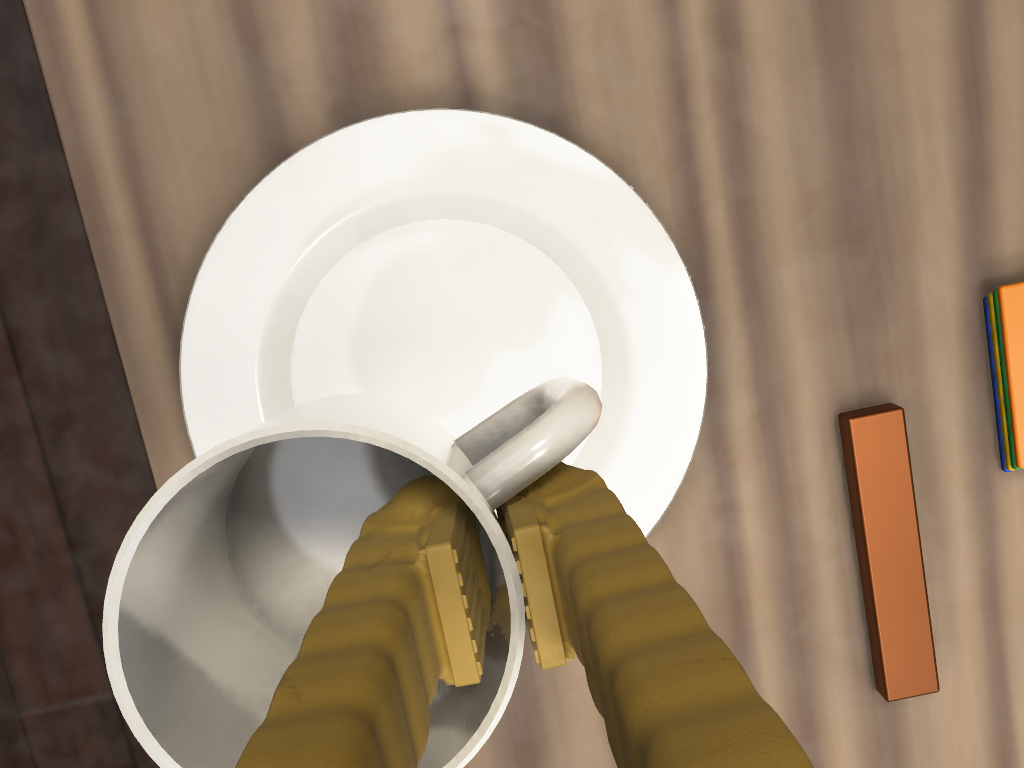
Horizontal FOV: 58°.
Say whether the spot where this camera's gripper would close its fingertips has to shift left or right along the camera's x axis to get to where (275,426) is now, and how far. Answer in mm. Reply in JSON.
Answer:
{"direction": "left", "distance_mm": 43}

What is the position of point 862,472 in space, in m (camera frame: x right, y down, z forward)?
(0.180, 0.045, 0.475)

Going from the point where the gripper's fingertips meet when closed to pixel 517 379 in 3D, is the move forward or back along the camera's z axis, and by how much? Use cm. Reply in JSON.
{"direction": "forward", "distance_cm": 24.0}

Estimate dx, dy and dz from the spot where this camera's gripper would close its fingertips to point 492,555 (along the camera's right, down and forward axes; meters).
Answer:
(0.000, 0.002, 0.006)

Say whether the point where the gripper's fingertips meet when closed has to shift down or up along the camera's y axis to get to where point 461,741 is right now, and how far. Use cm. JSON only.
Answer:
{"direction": "down", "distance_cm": 3.5}

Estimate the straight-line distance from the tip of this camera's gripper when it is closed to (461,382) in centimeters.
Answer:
24.4

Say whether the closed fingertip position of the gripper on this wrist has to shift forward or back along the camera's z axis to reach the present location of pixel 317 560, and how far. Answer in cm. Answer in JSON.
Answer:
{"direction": "forward", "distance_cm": 4.9}

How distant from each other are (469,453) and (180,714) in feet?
0.325

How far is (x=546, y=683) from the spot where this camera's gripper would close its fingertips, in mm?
300

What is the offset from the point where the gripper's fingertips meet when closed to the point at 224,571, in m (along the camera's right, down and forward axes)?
(-0.079, 0.013, 0.039)

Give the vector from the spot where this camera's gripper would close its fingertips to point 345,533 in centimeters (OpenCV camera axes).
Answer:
(-4.6, 0.4, 4.9)

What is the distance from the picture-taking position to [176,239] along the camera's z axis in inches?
17.99

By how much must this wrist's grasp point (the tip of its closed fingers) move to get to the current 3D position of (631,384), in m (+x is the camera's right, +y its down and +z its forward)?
(0.065, -0.041, 0.233)

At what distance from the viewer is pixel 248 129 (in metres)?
0.450

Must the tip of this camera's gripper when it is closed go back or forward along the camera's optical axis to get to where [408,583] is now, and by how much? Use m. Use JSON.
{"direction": "back", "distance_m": 0.046}

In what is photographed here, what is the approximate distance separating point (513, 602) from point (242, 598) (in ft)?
0.380

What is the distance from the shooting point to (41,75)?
1197 millimetres

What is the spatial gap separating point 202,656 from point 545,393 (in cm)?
10.9

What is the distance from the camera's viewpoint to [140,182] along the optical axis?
45.2 centimetres

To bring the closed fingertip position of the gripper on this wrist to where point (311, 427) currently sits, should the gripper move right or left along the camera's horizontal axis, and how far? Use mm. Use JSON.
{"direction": "left", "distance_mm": 36}
